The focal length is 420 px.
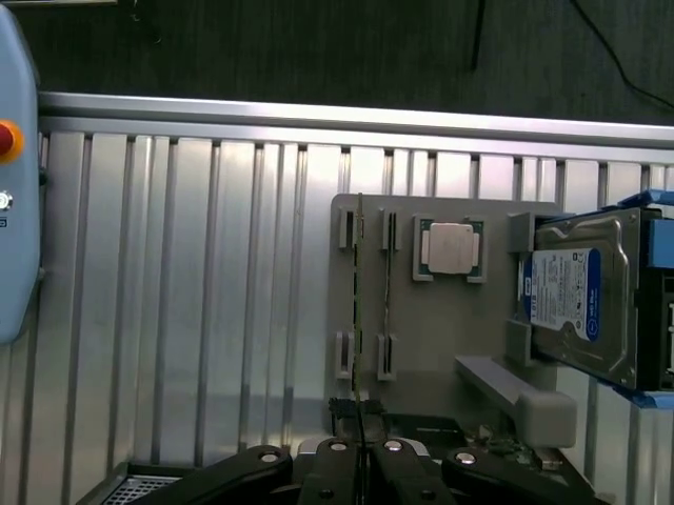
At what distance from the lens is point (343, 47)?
1.232m

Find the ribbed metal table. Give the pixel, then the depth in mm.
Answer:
(190, 295), 376 mm

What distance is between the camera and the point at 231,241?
1.238 feet

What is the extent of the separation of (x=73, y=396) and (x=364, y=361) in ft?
0.888

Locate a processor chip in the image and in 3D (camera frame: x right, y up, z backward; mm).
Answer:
[453, 249], at (102, 7, -360)

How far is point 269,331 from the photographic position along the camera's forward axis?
1.232 feet

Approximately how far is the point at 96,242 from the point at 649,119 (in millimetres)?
1525

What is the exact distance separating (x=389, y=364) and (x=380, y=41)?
3.794 ft

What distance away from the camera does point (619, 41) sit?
1.265 metres

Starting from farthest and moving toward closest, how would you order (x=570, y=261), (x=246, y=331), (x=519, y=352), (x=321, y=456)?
1. (x=246, y=331)
2. (x=519, y=352)
3. (x=570, y=261)
4. (x=321, y=456)

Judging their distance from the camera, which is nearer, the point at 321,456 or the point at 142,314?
the point at 321,456

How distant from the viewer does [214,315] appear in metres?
0.376

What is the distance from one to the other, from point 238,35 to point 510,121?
43.12 inches

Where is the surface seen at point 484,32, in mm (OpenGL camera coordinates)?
(453, 687, -1250)

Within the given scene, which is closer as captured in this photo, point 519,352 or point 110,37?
point 519,352

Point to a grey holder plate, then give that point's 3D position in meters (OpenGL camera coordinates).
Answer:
(442, 346), at (0.095, -0.080, -0.371)

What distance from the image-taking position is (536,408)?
0.234m

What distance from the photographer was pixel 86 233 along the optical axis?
37.7 cm

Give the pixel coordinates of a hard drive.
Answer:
(585, 299)

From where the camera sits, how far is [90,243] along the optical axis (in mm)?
377

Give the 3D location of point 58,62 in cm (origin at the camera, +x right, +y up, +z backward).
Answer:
(-81.9, 57.6, -120.9)
